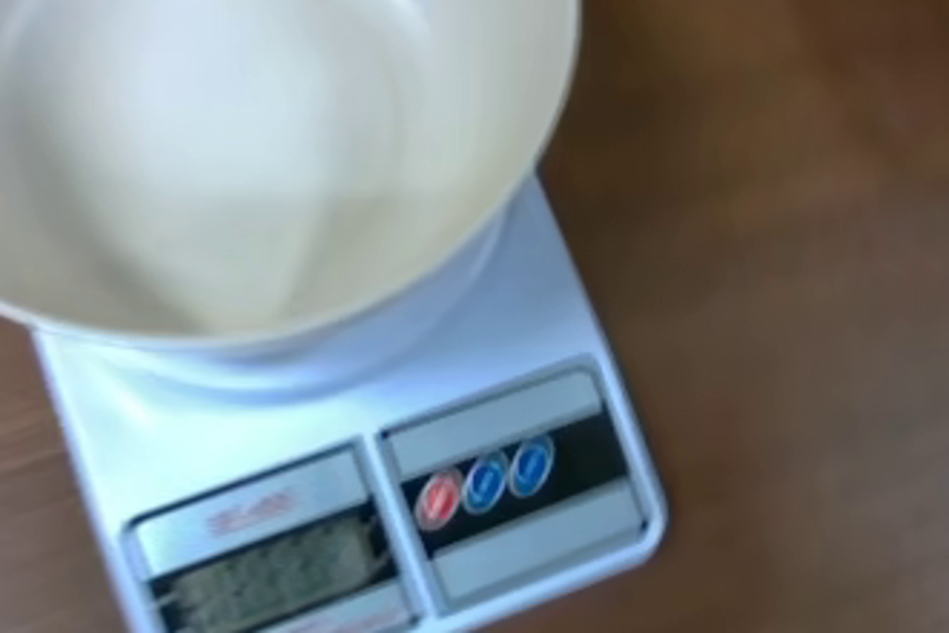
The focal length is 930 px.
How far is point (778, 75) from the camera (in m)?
0.33
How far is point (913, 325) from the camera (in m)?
0.32
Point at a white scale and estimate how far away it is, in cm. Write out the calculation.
Pixel: (339, 514)
Opposite edges: (101, 542), (616, 362)
Span in pixels = sqrt((616 - 101)^2 + (542 - 362)^2) = 546 px
Actual span: about 15.5 cm
Distance from the camera = focal length * actual span / span in pixels = 930 * 15.5 / 546 = 26.4 cm
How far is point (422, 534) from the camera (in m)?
0.27
